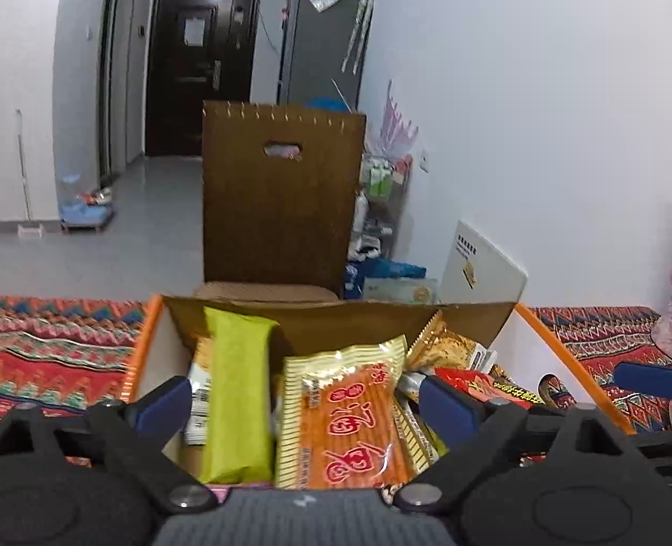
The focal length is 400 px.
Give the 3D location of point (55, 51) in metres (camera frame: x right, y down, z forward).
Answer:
(-1.612, -1.335, 1.605)

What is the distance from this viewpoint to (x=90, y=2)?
6.121ft

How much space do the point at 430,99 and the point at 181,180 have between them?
2.505 metres

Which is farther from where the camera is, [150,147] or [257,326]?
[150,147]

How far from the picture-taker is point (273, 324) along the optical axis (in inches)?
11.35

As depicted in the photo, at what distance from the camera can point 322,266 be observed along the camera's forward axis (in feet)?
3.299

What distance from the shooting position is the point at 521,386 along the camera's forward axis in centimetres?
32.2

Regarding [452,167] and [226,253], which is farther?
[452,167]

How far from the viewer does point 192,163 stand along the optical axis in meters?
3.901

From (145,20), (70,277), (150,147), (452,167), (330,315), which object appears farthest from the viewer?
(150,147)

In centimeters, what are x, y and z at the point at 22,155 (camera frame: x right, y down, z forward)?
(-191.7, -75.7, 179.7)

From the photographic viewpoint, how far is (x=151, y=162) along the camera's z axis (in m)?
3.823

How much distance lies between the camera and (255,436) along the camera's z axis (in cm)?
21.9

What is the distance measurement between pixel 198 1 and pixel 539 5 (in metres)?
3.824

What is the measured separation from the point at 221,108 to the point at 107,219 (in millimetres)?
1898

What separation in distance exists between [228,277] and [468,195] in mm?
867

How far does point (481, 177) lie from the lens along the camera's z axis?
123.7 cm

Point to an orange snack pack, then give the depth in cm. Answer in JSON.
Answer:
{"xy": [352, 424], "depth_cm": 22.5}

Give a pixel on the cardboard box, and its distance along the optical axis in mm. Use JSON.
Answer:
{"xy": [337, 315], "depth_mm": 315}

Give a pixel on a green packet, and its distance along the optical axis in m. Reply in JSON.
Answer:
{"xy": [236, 397], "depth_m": 0.234}
